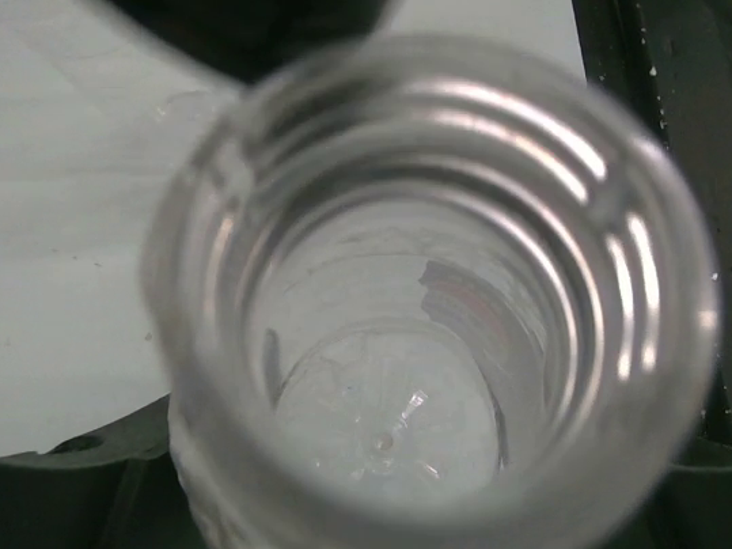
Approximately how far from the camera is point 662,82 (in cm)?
27.5

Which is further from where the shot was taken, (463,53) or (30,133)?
(30,133)

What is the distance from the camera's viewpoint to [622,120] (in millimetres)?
284

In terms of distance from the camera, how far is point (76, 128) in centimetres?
34.5

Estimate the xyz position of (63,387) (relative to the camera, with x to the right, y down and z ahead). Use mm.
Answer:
(-164, 62, 294)

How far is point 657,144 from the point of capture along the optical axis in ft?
0.88

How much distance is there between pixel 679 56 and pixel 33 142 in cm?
39.0

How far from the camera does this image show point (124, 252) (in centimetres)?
31.1

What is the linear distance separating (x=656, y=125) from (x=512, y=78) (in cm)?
8.4

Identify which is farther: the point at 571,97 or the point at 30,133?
the point at 30,133

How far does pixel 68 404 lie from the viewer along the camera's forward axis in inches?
11.43

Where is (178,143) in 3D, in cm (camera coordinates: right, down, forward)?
(-11.2, -7.9, 32.6)

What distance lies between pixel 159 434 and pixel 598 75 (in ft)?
0.97

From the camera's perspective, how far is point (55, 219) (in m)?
0.33

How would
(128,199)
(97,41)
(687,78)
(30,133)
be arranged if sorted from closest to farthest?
1. (97,41)
2. (687,78)
3. (128,199)
4. (30,133)

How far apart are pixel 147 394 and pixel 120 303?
0.06 metres

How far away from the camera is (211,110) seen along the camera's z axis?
1.076 ft

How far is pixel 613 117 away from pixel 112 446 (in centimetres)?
29.5

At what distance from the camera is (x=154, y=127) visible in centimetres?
33.3

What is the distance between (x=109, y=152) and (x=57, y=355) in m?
0.12

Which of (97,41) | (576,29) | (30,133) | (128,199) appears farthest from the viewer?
(30,133)

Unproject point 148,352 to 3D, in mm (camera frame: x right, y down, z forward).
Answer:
(-116, 42, 289)
